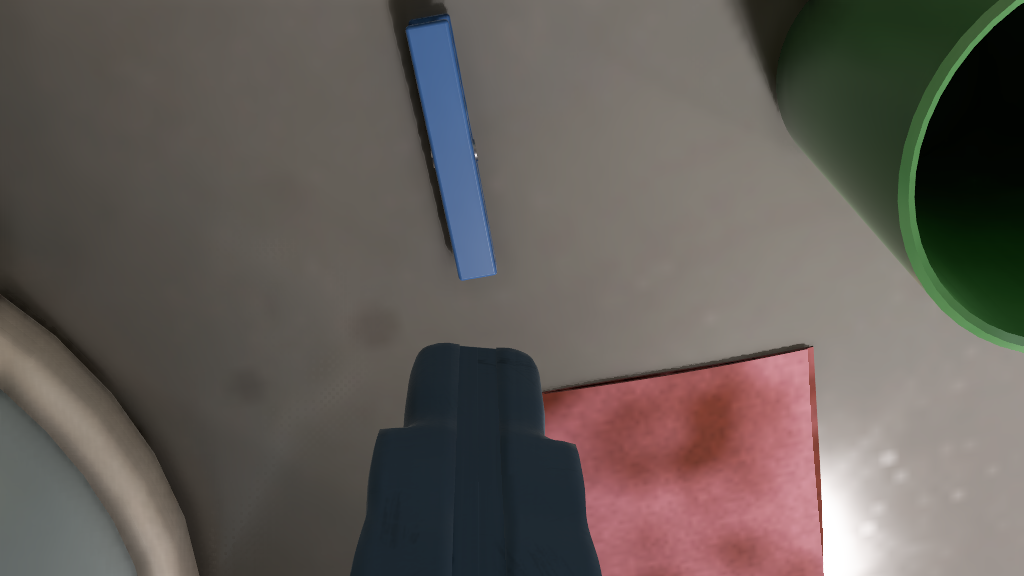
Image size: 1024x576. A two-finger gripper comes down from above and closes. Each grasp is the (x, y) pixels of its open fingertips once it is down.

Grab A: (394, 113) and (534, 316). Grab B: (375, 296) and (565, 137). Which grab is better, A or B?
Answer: B

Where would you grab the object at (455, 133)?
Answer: [[392, 160], [516, 139]]

